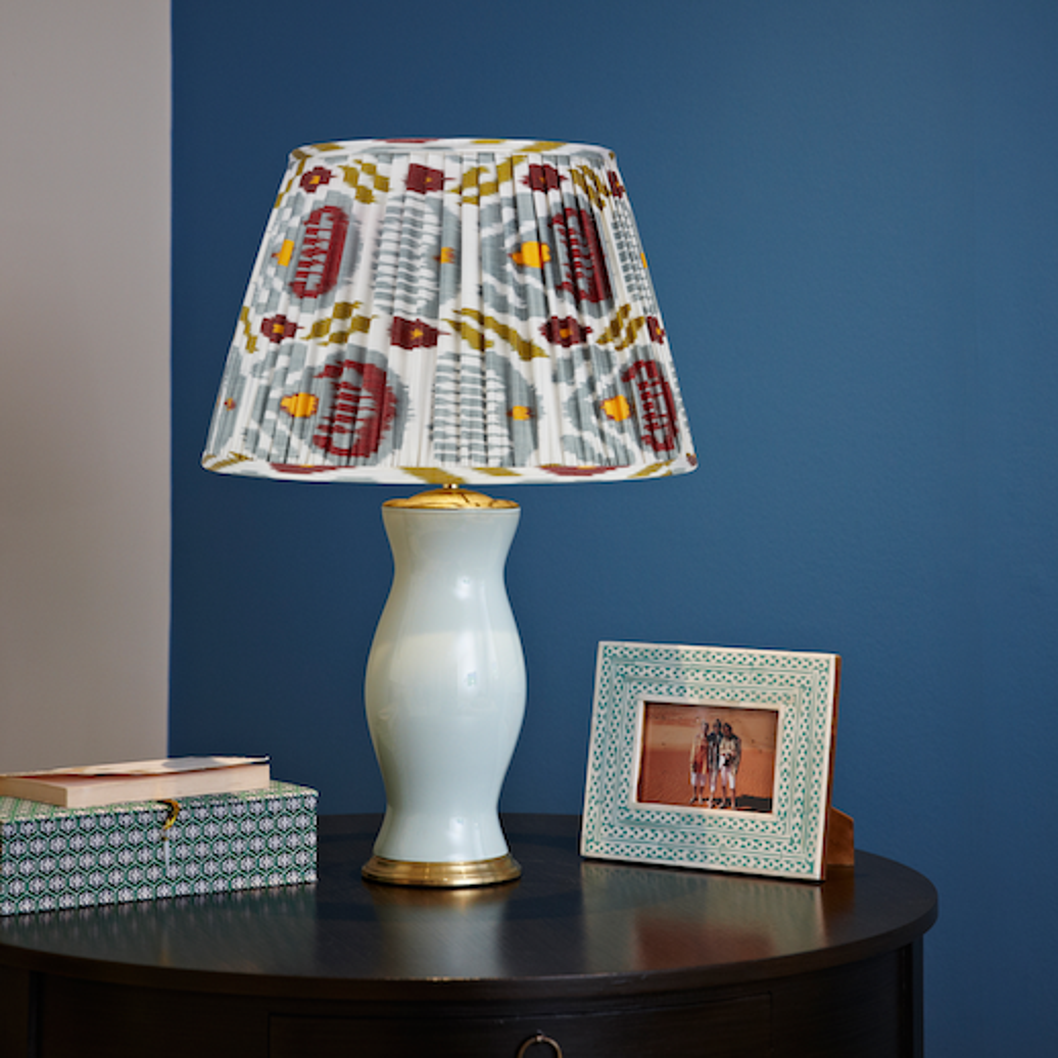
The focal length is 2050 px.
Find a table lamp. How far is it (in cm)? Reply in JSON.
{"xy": [448, 403], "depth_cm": 147.2}
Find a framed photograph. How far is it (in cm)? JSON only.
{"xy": [711, 758], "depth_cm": 168.9}
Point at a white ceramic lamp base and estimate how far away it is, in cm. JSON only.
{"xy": [446, 697], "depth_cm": 157.9}
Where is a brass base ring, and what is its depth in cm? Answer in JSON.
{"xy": [442, 873], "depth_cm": 159.7}
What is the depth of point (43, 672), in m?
2.094
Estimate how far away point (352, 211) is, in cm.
153.2
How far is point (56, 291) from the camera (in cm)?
209.9
